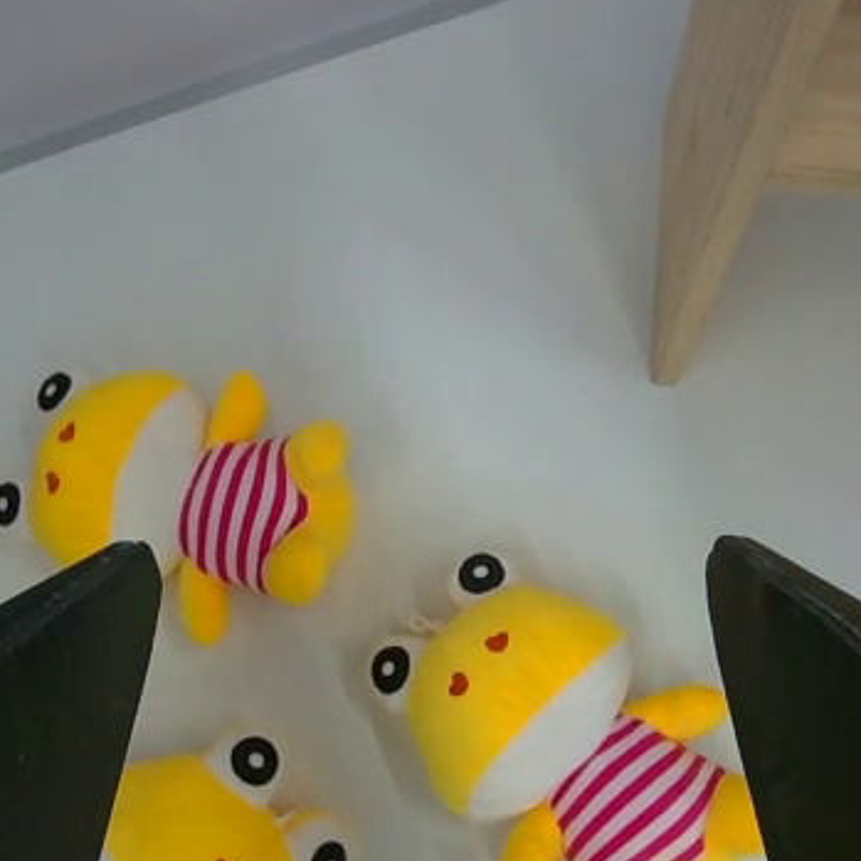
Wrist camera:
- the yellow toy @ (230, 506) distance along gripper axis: 0.22 meters
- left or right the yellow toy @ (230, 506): left
